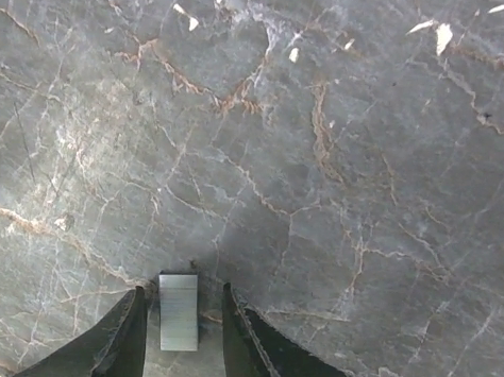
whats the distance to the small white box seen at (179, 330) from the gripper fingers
0.013 m.

